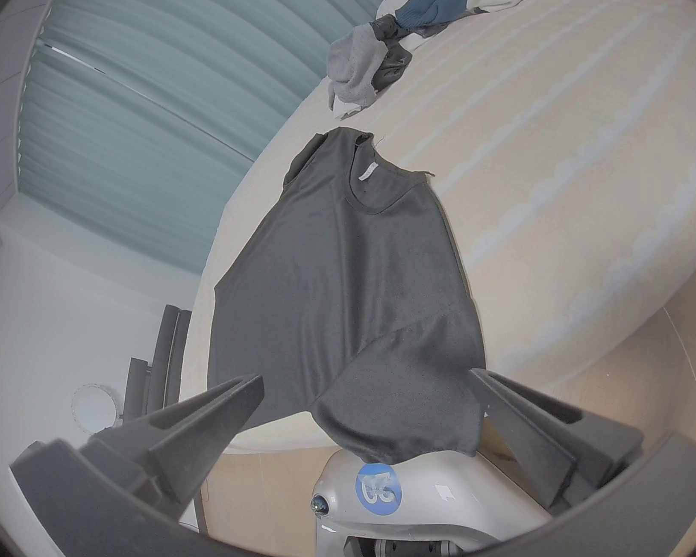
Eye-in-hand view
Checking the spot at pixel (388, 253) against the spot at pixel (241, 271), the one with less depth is the spot at pixel (388, 253).
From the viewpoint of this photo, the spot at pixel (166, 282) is 203.8 centimeters away.
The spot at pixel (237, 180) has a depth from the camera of 159.9 centimeters.
